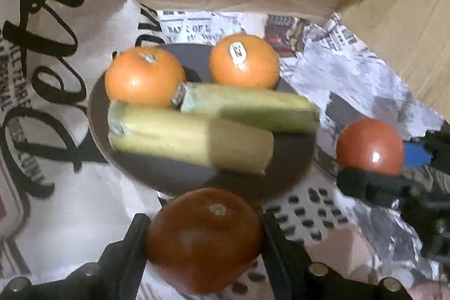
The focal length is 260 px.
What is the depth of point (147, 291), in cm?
13.2
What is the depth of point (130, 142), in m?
0.156
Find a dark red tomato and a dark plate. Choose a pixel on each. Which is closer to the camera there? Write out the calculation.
Dark red tomato: at (206, 240), depth ≈ 8.8 cm
Dark plate: at (163, 172), depth ≈ 17.0 cm
Comparison: 8.8 < 17.0
Closer to the camera: dark red tomato
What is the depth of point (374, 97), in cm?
33.8
